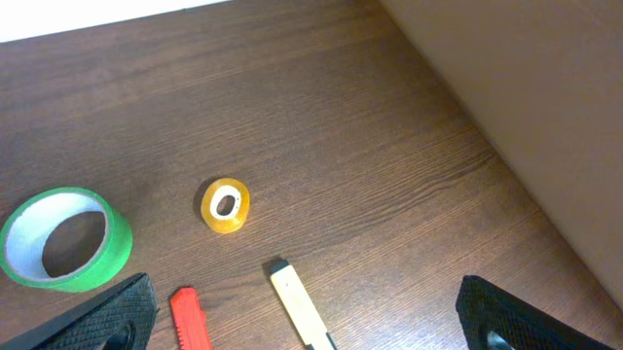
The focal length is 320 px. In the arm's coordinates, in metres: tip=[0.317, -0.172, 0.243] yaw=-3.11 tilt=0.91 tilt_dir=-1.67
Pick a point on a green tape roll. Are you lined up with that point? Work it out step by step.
Green tape roll: pixel (63, 202)
Spot straight below the gripper: (268, 319)
Gap right in the picture ≈ -0.205 m
Gap up in the picture ≈ 0.099 m
Picture right, in the arm's axes = (cos(yaw), sin(yaw)) = (cos(-3.11), sin(-3.11)) = (-1.000, -0.032)
Picture up, in the arm's axes = (-sin(yaw), cos(yaw)) = (0.032, -1.000)
Move = gap right · picture right + gap up · picture up = -0.205 · (-1.000, -0.032) + 0.099 · (0.032, -1.000) = (0.208, -0.092) m
Target = tip + move = (0.317, -0.172) + (0.208, -0.092) = (0.525, -0.264) m
Distance to move = √(0.208² + (-0.092)²) = 0.227 m
Lined up (within 0.02 m)? 0.227 ≥ 0.02, so no
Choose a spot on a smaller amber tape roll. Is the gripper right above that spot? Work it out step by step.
Smaller amber tape roll: pixel (226, 224)
Spot straight below the gripper: (268, 319)
Gap right in the picture ≈ -0.051 m
Gap up in the picture ≈ 0.092 m
Picture right, in the arm's axes = (cos(yaw), sin(yaw)) = (cos(-3.11), sin(-3.11)) = (-1.000, -0.032)
Picture up, in the arm's axes = (-sin(yaw), cos(yaw)) = (0.032, -1.000)
Move = gap right · picture right + gap up · picture up = -0.051 · (-1.000, -0.032) + 0.092 · (0.032, -1.000) = (0.054, -0.090) m
Target = tip + move = (0.317, -0.172) + (0.054, -0.090) = (0.371, -0.262) m
Distance to move = √(0.054² + (-0.090)²) = 0.105 m
Lined up (within 0.02 m)? 0.105 ≥ 0.02, so no
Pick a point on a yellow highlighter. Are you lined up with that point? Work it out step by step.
Yellow highlighter: pixel (308, 322)
Spot straight below the gripper: (268, 319)
Gap right in the picture ≈ 0.038 m
Gap up in the picture ≈ -0.002 m
Picture right, in the arm's axes = (cos(yaw), sin(yaw)) = (cos(-3.11), sin(-3.11)) = (-1.000, -0.032)
Picture up, in the arm's axes = (-sin(yaw), cos(yaw)) = (0.032, -1.000)
Move = gap right · picture right + gap up · picture up = 0.038 · (-1.000, -0.032) + (-0.002) · (0.032, -1.000) = (-0.038, 0.001) m
Target = tip + move = (0.317, -0.172) + (-0.038, 0.001) = (0.279, -0.171) m
Distance to move = √((-0.038)² + 0.001²) = 0.038 m
Lined up (within 0.02 m)? 0.038 ≥ 0.02, so no
